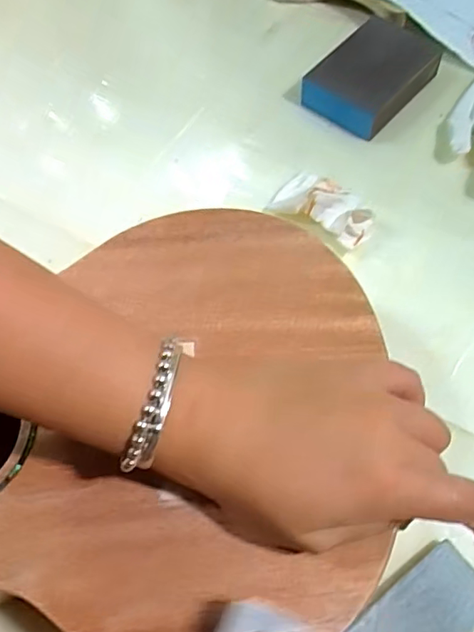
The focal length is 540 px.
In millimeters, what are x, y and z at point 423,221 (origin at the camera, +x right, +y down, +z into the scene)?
(137, -68, 394)

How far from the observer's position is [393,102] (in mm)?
430

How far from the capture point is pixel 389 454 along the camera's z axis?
20.5 centimetres

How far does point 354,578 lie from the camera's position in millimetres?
221

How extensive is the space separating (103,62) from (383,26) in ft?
0.97

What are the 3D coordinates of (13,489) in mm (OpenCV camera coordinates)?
(-102, 80, 252)

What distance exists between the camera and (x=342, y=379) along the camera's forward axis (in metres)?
0.23

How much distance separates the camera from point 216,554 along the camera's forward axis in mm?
231

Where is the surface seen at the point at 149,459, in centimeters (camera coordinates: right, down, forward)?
(-3.4, 5.7, 21.4)

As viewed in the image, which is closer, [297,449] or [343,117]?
[297,449]

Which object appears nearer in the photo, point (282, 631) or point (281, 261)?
point (282, 631)

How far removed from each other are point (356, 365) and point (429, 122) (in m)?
0.29

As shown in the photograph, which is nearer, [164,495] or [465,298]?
[164,495]

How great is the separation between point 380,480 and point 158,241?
17.7 cm

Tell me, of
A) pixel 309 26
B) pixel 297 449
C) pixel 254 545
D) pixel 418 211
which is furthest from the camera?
pixel 309 26

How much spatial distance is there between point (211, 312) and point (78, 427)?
105 mm

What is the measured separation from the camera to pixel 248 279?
0.29 m

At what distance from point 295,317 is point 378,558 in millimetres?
120

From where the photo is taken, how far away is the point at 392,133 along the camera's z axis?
44.1 centimetres

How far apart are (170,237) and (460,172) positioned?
0.785 feet

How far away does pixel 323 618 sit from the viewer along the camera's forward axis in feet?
0.70

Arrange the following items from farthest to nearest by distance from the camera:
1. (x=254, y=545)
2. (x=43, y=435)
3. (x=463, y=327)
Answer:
(x=463, y=327)
(x=43, y=435)
(x=254, y=545)

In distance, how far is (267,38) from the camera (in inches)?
20.94
